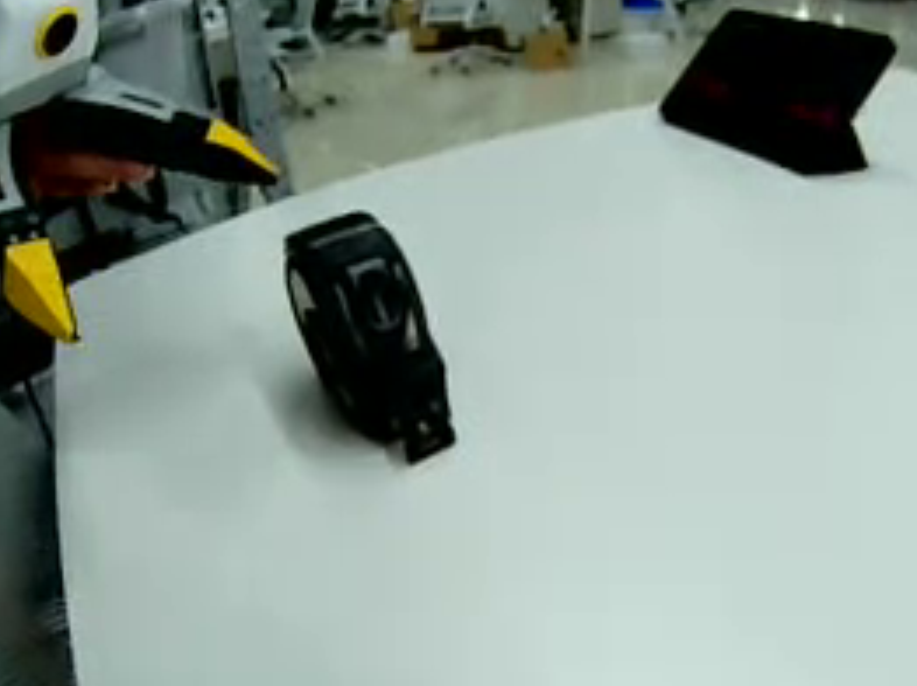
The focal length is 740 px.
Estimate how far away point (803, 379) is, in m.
0.34
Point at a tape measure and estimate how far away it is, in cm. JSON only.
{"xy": [355, 299], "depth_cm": 29.0}
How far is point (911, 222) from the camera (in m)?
0.48
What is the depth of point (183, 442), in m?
0.32
